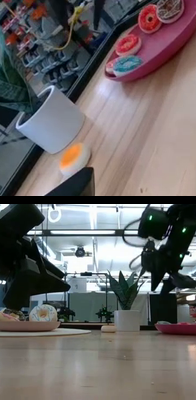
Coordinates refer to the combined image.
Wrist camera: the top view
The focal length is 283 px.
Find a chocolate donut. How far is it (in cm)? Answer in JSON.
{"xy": [170, 9], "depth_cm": 48.0}
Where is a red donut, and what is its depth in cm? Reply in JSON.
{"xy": [148, 18], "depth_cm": 51.9}
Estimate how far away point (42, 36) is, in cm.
274.8
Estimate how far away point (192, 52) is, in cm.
37.6
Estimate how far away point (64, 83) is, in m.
3.336
